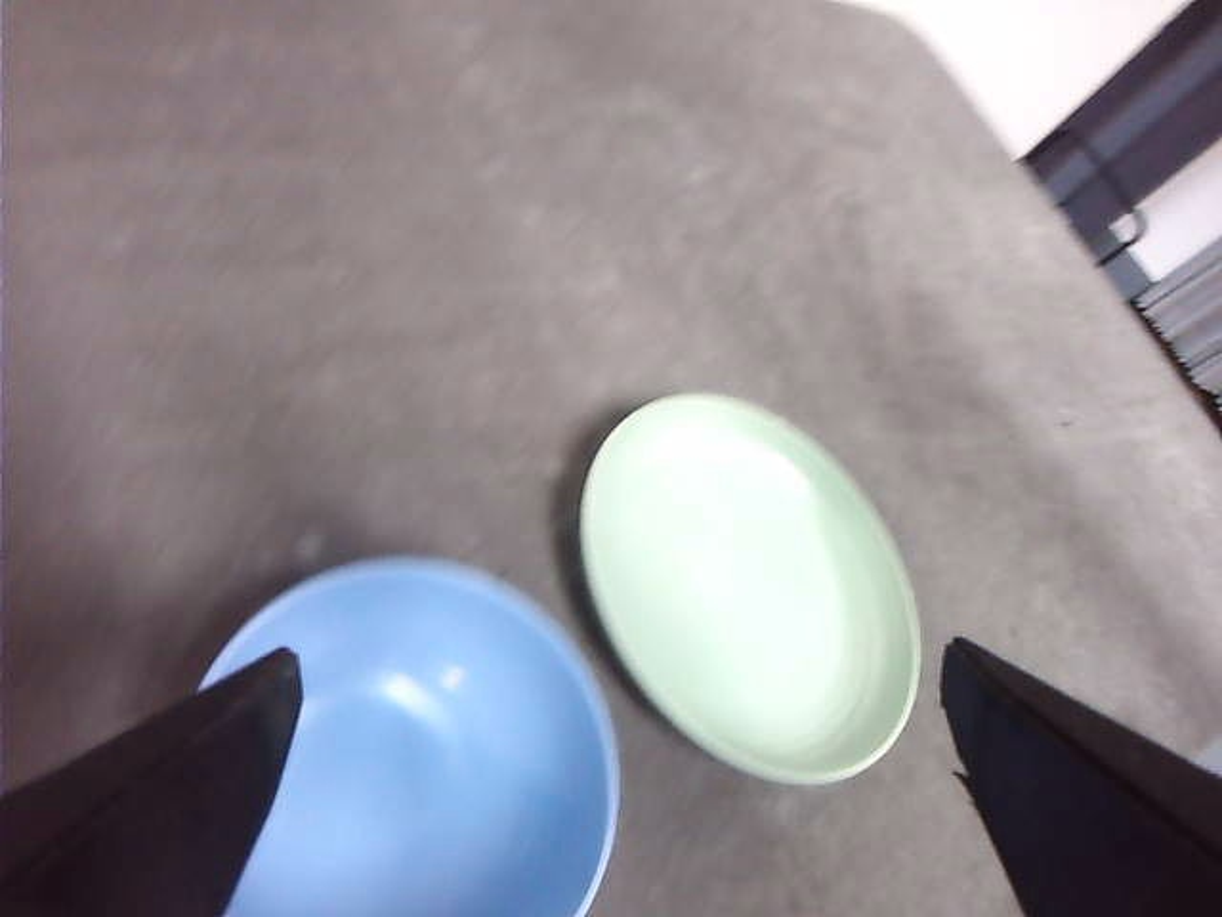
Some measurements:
Question: Would the plate go between two walls 5in apart?
Answer: No

Question: Depth estimate for the bowl, please.
Answer: 12.7in, roughly.

Question: What's the z-distance of the plate from the camera?
Answer: It's roughly 17.3in from the lens.

